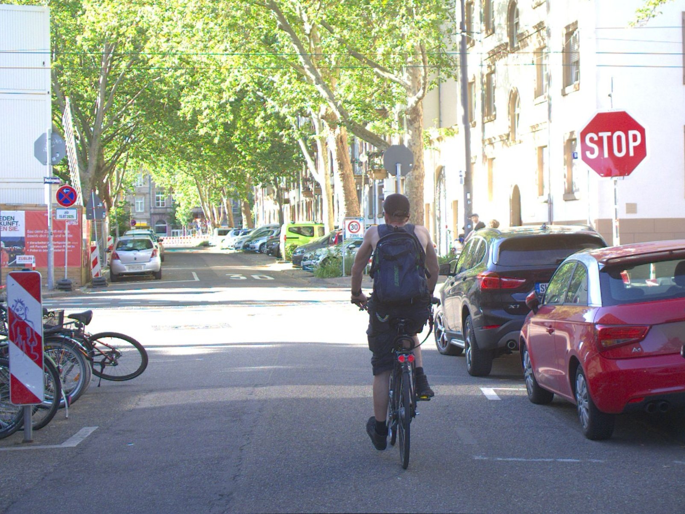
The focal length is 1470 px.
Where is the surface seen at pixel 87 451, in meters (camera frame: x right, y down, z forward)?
(-1.86, 1.40, 10.72)

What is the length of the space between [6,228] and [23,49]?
7.97m

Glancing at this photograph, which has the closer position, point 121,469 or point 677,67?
point 121,469

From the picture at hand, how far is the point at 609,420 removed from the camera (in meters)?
10.9

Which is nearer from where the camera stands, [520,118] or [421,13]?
[421,13]

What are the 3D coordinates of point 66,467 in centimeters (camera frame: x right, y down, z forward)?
(-190, 144, 1014)

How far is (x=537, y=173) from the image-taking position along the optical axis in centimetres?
4943

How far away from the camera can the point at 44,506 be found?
8.56 meters

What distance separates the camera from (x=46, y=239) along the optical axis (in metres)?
45.2

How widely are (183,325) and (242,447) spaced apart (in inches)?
594

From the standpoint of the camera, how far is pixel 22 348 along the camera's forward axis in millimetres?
11150

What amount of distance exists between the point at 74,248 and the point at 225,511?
38.1 meters

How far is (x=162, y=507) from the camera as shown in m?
8.27

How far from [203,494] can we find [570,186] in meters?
37.9

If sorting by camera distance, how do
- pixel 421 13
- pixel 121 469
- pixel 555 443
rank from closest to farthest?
pixel 121 469
pixel 555 443
pixel 421 13

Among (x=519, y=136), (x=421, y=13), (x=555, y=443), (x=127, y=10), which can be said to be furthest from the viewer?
(x=519, y=136)

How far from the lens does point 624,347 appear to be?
1068 centimetres

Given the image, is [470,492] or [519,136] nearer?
[470,492]

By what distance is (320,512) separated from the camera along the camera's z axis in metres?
8.07

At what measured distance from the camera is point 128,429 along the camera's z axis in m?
11.7

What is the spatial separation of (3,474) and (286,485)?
90.1 inches

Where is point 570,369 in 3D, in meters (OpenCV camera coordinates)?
(1.85, 0.90, 11.88)

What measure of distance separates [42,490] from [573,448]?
389 cm
